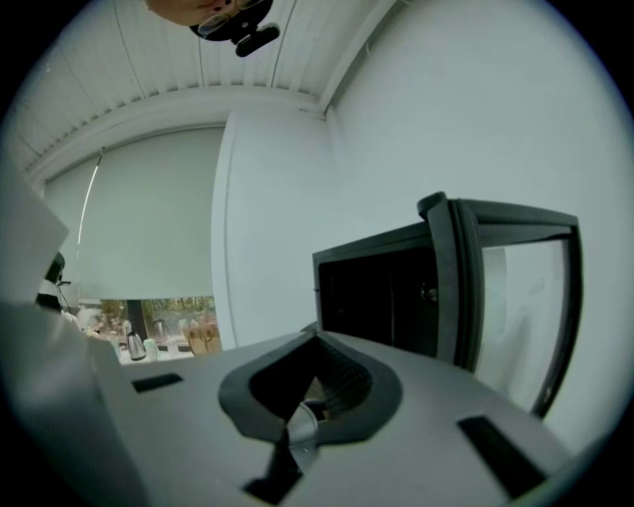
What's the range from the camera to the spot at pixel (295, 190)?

115.5 centimeters.

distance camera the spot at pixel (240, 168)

103.2 centimeters.

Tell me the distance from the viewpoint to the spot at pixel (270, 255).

102.6 centimeters.

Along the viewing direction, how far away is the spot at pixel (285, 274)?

104.1 centimeters.

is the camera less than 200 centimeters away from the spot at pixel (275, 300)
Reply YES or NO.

YES.

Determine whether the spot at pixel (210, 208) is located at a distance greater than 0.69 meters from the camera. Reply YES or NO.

YES.

